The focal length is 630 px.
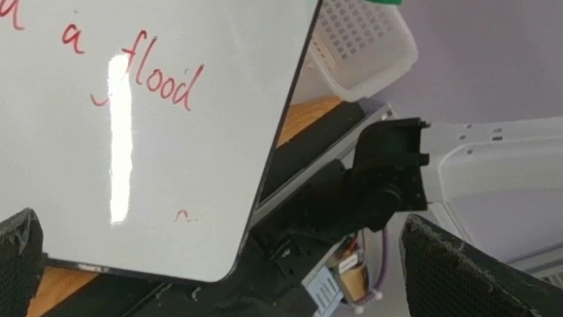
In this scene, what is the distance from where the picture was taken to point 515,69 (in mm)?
835

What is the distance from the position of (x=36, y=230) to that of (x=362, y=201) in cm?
48.9

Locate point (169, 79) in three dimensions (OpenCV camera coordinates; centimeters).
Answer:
(-8.2, -5.7, 44.9)

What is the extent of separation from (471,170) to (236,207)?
209mm

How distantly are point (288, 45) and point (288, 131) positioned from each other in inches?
8.37

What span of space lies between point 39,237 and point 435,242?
90 mm

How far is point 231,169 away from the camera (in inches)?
20.01

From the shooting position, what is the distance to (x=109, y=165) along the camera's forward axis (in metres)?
0.429

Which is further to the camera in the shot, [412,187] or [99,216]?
[412,187]

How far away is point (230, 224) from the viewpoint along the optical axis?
20.51 inches

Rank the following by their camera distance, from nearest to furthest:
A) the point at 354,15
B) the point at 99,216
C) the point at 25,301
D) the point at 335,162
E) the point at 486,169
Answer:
the point at 25,301 < the point at 99,216 < the point at 486,169 < the point at 335,162 < the point at 354,15

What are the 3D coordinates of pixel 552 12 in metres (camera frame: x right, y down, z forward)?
(0.327, -0.178, 0.791)

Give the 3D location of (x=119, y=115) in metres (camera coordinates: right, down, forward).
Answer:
(-0.112, -0.030, 0.426)

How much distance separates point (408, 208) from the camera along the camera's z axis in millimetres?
604

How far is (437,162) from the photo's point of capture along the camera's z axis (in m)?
0.570

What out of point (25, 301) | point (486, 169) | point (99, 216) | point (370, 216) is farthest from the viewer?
point (370, 216)

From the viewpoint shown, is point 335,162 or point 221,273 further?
point 335,162

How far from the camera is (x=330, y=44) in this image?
0.857 m

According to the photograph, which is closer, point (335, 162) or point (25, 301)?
point (25, 301)

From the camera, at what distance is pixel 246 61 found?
1.626ft

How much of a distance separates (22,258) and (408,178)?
482mm

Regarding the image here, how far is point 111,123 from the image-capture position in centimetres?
42.3

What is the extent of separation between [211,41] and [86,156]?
0.127m
